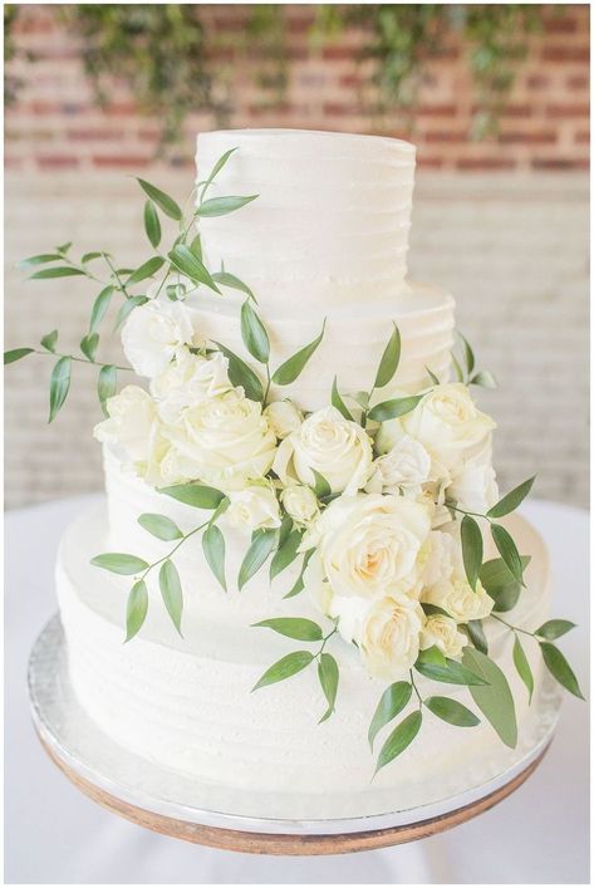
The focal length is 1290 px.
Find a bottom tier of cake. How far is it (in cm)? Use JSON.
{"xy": [275, 719], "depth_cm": 89.5}
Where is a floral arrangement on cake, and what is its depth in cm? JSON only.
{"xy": [312, 486], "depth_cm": 85.6}
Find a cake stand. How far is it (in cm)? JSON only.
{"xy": [236, 819], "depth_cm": 87.5}
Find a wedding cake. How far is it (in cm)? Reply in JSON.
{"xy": [303, 501], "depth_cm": 85.0}
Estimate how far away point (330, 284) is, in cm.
92.0
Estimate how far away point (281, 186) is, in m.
0.898
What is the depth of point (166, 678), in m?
0.910
